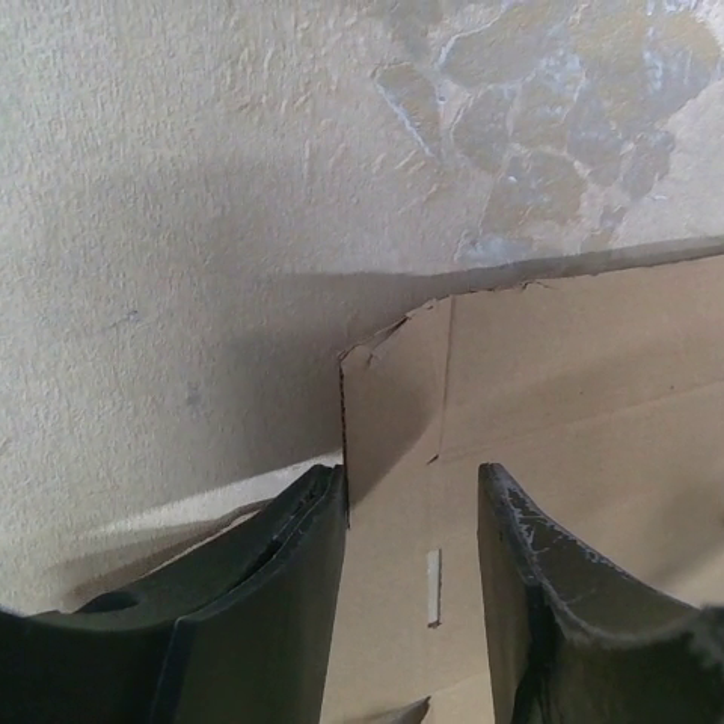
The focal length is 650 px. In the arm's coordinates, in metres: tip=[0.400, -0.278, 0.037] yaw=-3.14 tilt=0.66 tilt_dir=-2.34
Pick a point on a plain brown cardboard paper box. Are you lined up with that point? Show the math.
Plain brown cardboard paper box: pixel (685, 392)
Spot straight below the gripper: (376, 442)
Gap right in the image ≈ 0.110 m
Gap up in the image ≈ -0.008 m (measured parallel to the ground, though from here the point appears above the landing spot)
Image right, in the arm's axes = (cos(yaw), sin(yaw)) = (cos(-3.14), sin(-3.14)) = (-1.000, -0.002)
Image up, in the arm's axes = (-sin(yaw), cos(yaw)) = (0.002, -1.000)
Move = gap right * image right + gap up * image up = 0.110 * (-1.000, -0.002) + (-0.008) * (0.002, -1.000) = (-0.110, 0.008) m
New position = tip + move = (0.400, -0.278) + (-0.110, 0.008) = (0.290, -0.270) m
Distance to move = sqrt((-0.110)^2 + 0.008^2) = 0.110 m
Lined up (within 0.02 m)? 0.110 >= 0.02, so no
